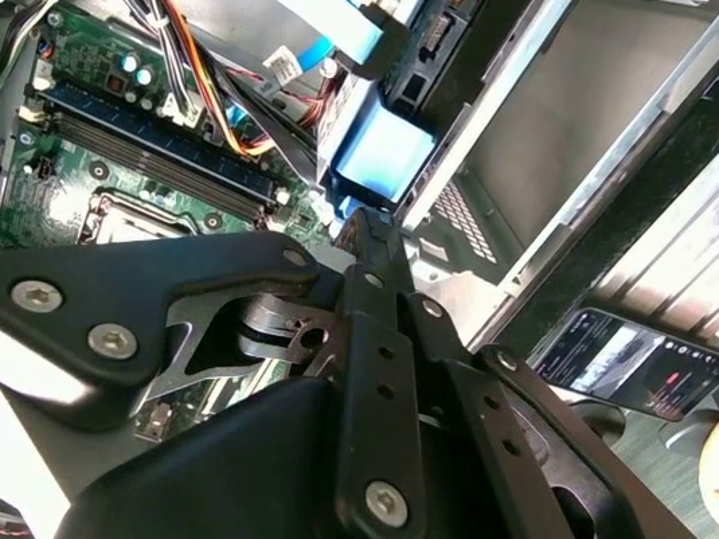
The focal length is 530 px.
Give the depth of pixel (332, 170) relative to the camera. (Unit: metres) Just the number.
0.191
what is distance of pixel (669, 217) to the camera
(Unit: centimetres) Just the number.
37.9
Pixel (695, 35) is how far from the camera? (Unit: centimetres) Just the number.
18.7
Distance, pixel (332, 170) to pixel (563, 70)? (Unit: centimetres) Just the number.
14.9
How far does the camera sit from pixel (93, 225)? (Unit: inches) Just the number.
13.1
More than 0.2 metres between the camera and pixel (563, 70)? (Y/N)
Y
